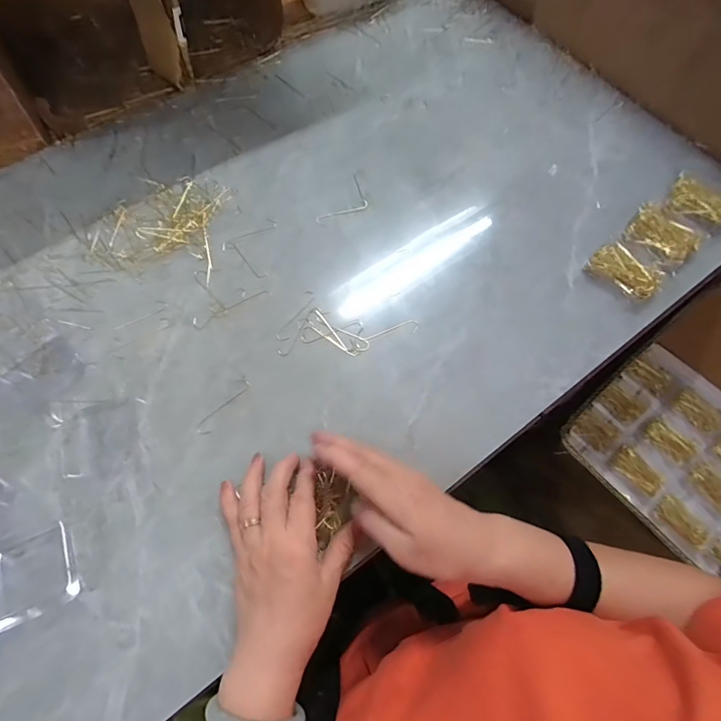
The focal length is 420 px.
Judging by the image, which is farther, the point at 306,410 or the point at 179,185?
the point at 179,185

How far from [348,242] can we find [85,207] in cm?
30.9

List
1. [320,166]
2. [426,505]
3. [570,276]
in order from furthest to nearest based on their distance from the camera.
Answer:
[320,166] → [570,276] → [426,505]

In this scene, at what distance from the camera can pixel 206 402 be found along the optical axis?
0.399 m

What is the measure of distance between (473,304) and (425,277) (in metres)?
0.059

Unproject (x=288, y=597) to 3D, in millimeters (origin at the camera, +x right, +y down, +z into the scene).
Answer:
(-51, 169, 298)

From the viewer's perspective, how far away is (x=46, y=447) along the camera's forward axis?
15.04 inches

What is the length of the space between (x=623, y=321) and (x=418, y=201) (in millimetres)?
263

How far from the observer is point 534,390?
0.416 m

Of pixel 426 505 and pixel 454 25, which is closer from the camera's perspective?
pixel 426 505

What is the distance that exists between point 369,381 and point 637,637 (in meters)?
0.270

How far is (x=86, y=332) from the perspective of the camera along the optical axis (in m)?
0.422

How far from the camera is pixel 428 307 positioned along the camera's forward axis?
44.4cm

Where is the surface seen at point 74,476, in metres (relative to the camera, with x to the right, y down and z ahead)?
(-0.255, 0.103, 0.373)

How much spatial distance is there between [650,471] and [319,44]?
797mm

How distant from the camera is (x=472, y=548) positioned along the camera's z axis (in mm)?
294

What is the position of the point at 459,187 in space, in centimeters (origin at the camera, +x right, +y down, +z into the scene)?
(12.2, -21.2, 51.6)

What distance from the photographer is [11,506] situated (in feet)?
1.191

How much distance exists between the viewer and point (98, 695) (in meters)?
0.316

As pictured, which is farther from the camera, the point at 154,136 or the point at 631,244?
the point at 154,136

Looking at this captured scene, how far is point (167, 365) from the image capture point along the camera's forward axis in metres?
0.415

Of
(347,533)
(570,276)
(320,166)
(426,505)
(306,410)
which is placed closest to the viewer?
(426,505)

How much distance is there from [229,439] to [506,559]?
252mm
